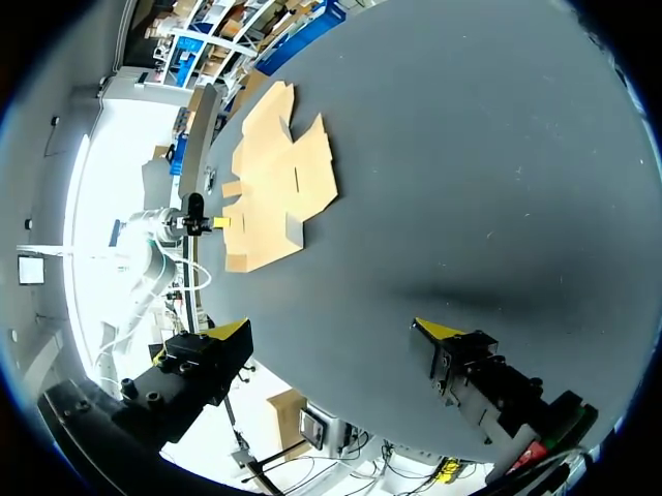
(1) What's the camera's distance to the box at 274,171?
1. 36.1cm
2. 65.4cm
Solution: 1
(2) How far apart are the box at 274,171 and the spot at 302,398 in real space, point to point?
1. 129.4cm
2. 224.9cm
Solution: 1
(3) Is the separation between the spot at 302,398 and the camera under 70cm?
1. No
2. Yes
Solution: 1
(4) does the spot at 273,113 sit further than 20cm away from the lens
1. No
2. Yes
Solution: 2
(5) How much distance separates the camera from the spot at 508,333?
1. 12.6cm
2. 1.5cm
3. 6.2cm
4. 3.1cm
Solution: 1
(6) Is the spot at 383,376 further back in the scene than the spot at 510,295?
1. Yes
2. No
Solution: 1
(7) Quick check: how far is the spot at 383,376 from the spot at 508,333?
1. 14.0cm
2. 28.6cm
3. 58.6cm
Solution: 1
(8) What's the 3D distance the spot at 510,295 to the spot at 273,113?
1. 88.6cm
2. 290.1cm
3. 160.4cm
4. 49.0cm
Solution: 4
